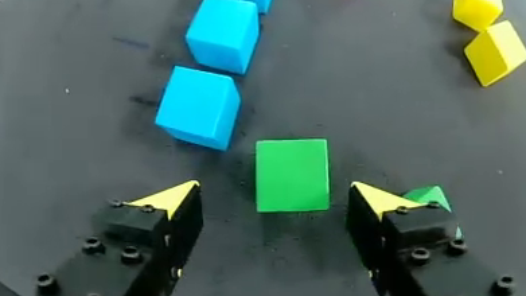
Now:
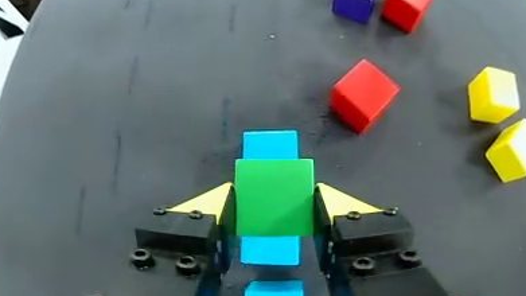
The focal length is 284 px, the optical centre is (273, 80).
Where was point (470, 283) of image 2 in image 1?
[436, 184]
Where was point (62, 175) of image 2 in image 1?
out of view
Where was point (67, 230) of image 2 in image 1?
[48, 40]
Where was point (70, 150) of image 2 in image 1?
out of view
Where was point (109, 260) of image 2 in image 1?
[71, 63]
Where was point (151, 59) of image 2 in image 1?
out of view
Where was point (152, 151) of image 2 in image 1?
out of view
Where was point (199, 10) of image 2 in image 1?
out of view
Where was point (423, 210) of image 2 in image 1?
[388, 72]
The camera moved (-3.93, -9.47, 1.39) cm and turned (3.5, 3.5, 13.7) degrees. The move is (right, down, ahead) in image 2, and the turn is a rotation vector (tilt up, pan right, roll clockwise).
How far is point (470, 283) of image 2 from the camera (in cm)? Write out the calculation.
Match in image 1: (436, 184)
Lens distortion: too large to triangulate
Depth: about 12.0 cm
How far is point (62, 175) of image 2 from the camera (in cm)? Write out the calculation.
Match in image 1: out of view, so can't triangulate
Depth: about 17.9 cm
